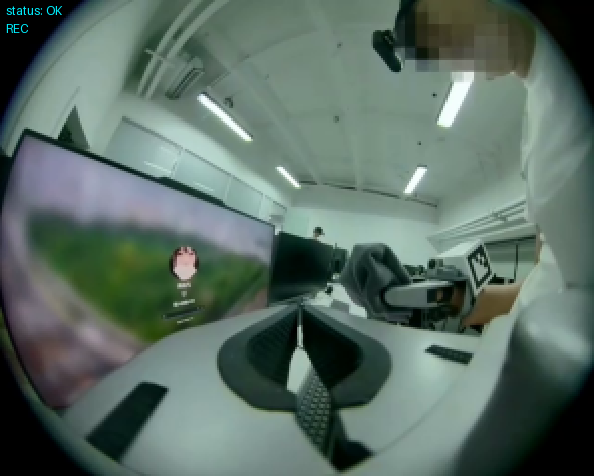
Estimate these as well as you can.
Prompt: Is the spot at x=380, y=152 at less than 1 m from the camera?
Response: no

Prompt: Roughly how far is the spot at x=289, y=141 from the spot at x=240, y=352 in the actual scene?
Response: 3.84 m

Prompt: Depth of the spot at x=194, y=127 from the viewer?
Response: 1.89 m

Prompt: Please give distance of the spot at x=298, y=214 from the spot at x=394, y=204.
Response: 3.26 m

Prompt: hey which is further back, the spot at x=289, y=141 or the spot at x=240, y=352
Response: the spot at x=289, y=141

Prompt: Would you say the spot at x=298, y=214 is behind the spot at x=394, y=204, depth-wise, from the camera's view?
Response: yes

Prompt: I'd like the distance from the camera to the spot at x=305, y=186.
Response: 5.08 m

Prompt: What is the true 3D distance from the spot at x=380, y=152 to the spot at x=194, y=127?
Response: 3.88 m

